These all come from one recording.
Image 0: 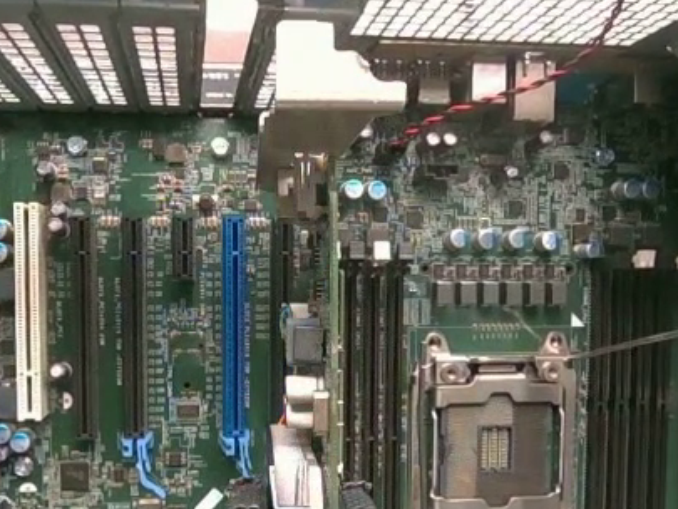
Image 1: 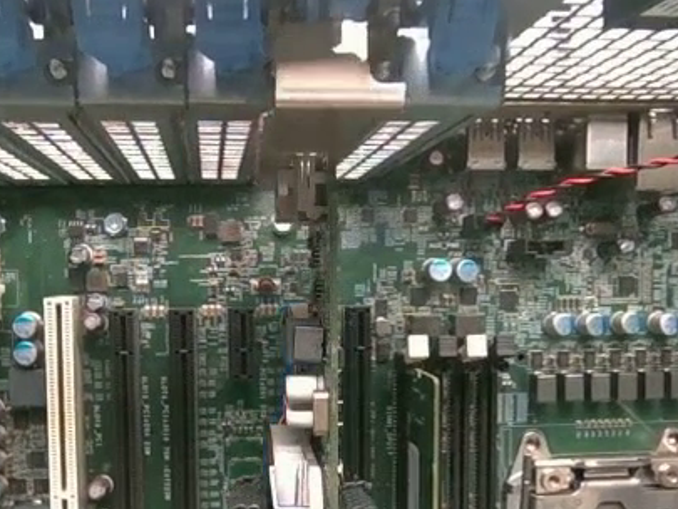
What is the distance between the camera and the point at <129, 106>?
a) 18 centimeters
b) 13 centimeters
b) 13 centimeters
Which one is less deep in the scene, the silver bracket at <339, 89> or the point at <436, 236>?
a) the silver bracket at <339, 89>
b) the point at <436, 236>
a) the silver bracket at <339, 89>
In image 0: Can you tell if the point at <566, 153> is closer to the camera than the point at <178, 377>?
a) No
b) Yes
a) No
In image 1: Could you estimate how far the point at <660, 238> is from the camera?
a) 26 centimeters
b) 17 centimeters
a) 26 centimeters
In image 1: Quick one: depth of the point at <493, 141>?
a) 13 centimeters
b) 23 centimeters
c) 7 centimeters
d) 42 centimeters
b) 23 centimeters
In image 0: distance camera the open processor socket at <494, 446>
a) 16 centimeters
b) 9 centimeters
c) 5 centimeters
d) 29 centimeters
d) 29 centimeters
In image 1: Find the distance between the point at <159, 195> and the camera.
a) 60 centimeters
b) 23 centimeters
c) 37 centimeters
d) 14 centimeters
b) 23 centimeters
